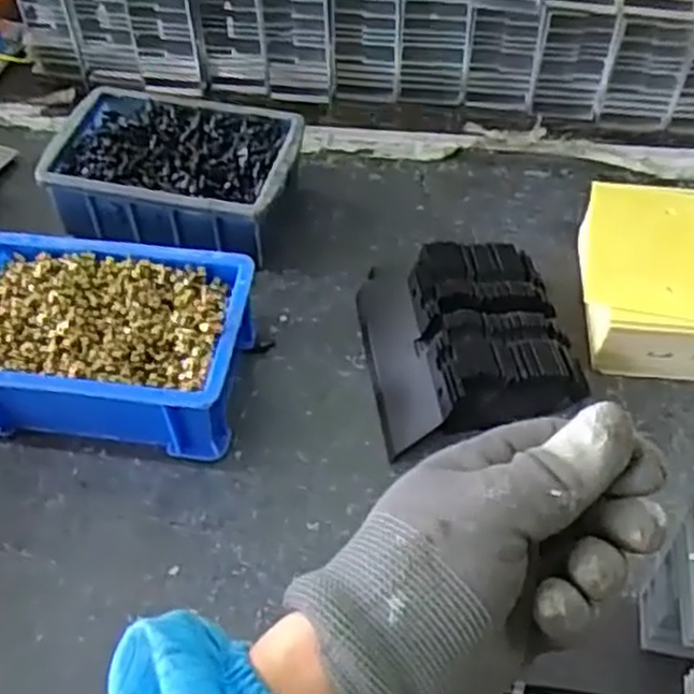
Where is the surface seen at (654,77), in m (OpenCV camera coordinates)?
(0.211, -0.185, 0.581)

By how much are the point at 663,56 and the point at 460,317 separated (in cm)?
26.6

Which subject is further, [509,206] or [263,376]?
[509,206]

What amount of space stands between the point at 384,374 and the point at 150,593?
0.539ft

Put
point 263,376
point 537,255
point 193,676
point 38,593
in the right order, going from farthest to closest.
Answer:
1. point 537,255
2. point 263,376
3. point 38,593
4. point 193,676

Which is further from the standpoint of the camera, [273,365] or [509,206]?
[509,206]

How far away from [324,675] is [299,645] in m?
0.012

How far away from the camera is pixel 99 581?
381 mm

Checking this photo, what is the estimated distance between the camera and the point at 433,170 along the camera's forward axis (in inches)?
22.69

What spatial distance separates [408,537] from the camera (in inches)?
10.44

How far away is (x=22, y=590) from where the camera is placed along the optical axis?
1.234 feet

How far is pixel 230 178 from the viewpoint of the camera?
0.506 m

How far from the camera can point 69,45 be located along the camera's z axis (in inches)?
25.53

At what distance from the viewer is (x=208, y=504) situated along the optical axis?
1.336 ft

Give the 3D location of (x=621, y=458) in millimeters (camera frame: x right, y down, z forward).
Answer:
(91, 37, 282)

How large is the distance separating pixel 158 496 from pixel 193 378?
0.207 ft

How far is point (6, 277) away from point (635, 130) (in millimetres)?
443

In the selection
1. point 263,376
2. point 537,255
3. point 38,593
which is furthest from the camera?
point 537,255

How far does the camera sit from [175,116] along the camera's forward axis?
0.533 meters

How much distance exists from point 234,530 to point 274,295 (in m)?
0.155

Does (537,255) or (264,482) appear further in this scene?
(537,255)

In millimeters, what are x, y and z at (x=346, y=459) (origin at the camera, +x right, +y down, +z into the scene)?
(0, 57, 426)

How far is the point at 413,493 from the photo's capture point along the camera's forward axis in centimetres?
28.2
